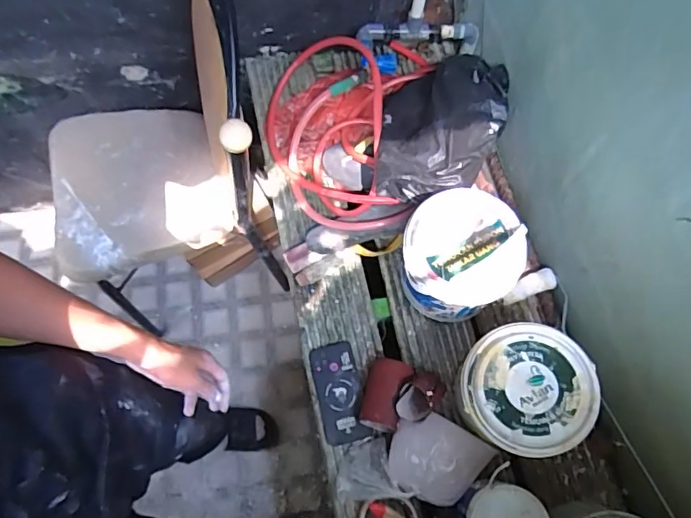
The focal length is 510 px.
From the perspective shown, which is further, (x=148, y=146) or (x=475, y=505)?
(x=148, y=146)

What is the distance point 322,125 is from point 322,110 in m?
0.03

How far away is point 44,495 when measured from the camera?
0.43 metres

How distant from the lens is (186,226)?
103.2 cm

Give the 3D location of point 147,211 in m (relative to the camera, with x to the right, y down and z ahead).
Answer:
(-0.400, -0.097, 1.037)

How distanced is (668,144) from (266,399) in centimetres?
114.4

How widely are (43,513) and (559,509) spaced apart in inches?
29.65

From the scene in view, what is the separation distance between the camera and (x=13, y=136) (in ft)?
3.97

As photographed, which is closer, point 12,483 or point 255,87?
point 12,483

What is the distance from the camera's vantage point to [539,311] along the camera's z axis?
0.94m

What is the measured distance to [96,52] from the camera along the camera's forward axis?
100.2 cm

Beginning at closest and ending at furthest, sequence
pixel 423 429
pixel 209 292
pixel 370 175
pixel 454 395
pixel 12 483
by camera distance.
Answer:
pixel 12 483 → pixel 423 429 → pixel 454 395 → pixel 370 175 → pixel 209 292

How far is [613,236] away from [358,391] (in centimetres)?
47.5

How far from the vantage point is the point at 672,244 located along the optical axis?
61.9 centimetres

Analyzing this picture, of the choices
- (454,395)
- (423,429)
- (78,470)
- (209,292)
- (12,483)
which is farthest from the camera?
(209,292)

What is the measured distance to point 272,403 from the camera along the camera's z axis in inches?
55.47

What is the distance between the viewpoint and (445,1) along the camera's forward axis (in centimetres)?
103.3

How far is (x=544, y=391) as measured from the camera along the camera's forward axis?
2.331 feet

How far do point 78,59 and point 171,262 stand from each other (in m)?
0.61

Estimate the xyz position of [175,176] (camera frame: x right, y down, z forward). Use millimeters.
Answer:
(-354, -172, 1065)

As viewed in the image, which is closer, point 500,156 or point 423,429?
point 423,429

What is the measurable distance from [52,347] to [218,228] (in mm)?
554

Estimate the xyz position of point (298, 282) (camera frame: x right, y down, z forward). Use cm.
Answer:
(-8.8, 4.5, 96.2)
